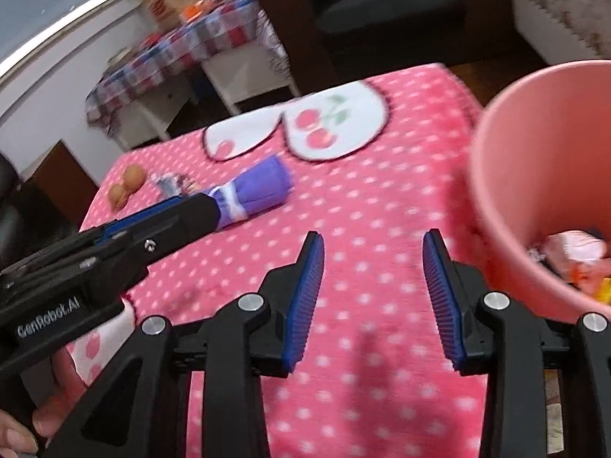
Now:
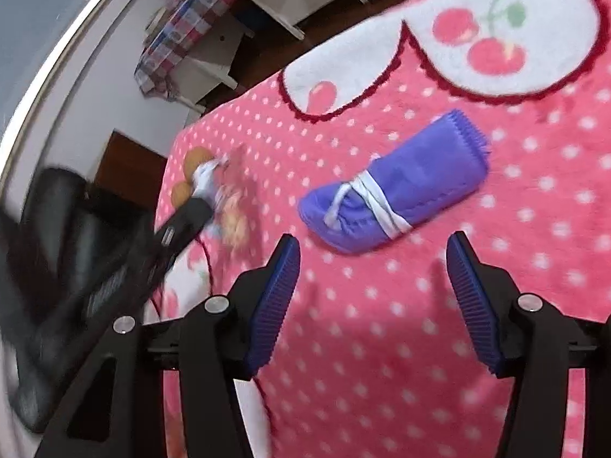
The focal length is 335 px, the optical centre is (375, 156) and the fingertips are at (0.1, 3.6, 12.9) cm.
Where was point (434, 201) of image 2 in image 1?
[257, 200]
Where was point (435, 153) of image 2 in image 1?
[260, 174]
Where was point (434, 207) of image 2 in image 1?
[258, 205]
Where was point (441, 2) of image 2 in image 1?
[306, 104]
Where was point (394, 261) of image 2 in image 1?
[234, 235]
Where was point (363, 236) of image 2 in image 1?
[221, 216]
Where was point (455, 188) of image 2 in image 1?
[269, 195]
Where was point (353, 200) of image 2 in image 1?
[218, 194]
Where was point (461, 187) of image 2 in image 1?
[272, 195]
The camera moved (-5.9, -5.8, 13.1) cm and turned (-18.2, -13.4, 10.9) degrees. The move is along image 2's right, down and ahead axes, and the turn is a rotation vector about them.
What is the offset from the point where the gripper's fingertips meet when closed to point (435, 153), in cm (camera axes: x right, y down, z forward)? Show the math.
Same point in image 1: (260, 174)
Lens distortion: too large to triangulate
Depth ~ 13.6 cm
Right of the camera = (x - centre x) * depth / focal length = (435 - 375) * 13.6 / 335 = 2.4 cm
Down from the camera = (y - centre y) * depth / focal length = (153 - 156) * 13.6 / 335 = -0.1 cm
From the fingertips = (right, down, depth) - fingertips = (2.4, -0.1, 13.6) - (0.1, 3.6, 12.9) = (2.3, -3.7, 0.7) cm
If I closed now, would that point be between the fingertips? no
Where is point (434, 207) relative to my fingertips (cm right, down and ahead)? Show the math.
Same point in image 1: (258, 205)
Lens distortion: small
Corrected for the turn = (258, 205) rotated by (18.2, 13.4, -10.9) degrees = (342, 111)
Parallax in y = 111 - 207 = -96 px
Pixels from centre = 111 - 156 = -45 px
Depth = (focal length * move down - pixels from centre * move ahead) / parallax = (335 * (-5.8) - (-45) * 13.1) / (-96) = (-1943 - (-589.5)) / (-96) = -1353.5 / (-96) = 14.1 cm
Right of the camera = (x - centre x) * depth / focal length = (434 - 375) * 14.1 / 335 = 2.5 cm
Down from the camera = (y - centre y) * depth / focal length = (207 - 156) * 14.1 / 335 = 2.1 cm
From the fingertips = (right, down, depth) - fingertips = (2.5, 2.1, 14.1) - (0.1, 3.6, 12.9) = (2.4, -1.5, 1.2) cm
If I closed now, would that point be between the fingertips? no
